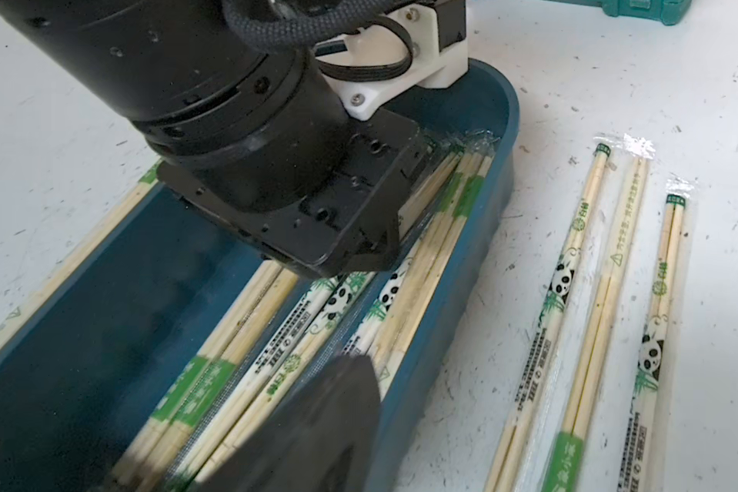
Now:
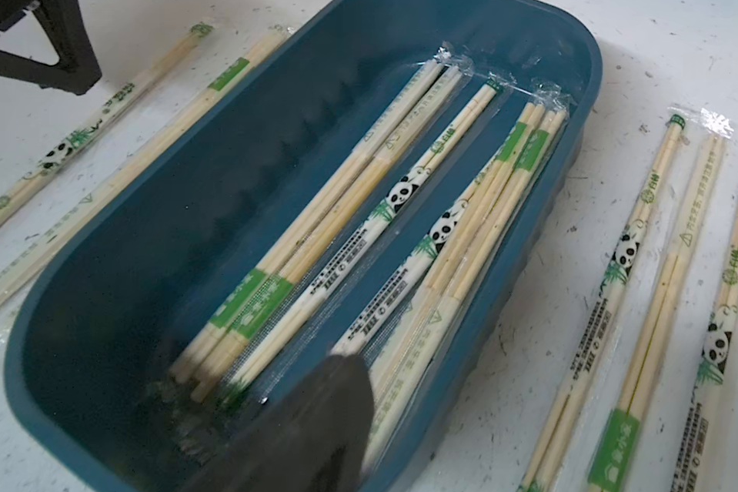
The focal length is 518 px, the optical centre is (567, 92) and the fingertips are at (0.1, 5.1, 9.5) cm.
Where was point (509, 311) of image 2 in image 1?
[453, 355]
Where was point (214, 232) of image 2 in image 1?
[151, 326]
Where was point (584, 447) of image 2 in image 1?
[532, 475]
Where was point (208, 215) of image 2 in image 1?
[144, 309]
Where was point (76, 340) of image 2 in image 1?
[9, 457]
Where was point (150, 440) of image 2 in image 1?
out of view
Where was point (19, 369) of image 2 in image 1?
out of view
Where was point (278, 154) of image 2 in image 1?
[212, 238]
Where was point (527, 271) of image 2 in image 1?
[468, 313]
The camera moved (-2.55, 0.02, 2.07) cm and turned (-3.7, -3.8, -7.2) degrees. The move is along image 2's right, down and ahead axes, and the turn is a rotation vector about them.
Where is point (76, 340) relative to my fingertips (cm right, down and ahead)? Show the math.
Match in image 1: (9, 457)
Lens distortion: small, but non-square pixels can throw off triangulation
Depth by eye ≈ 20.6 cm
Right of the camera ≈ -19.6 cm
Down from the camera ≈ 9.2 cm
Offset = (right, down, depth) − fingertips = (-19.6, 9.2, 20.6) − (0.1, 5.1, 9.5) = (-19.7, 4.1, 11.1) cm
Would the fingertips close on that exact spot? no
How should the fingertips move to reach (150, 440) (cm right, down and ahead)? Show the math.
Match in image 1: out of view, so can't triangulate
Depth by eye ≈ 21.3 cm
Right of the camera ≈ -17.2 cm
Down from the camera ≈ 13.4 cm
Offset = (right, down, depth) − fingertips = (-17.2, 13.4, 21.3) − (0.1, 5.1, 9.5) = (-17.3, 8.3, 11.8) cm
Would the fingertips close on that exact spot? no
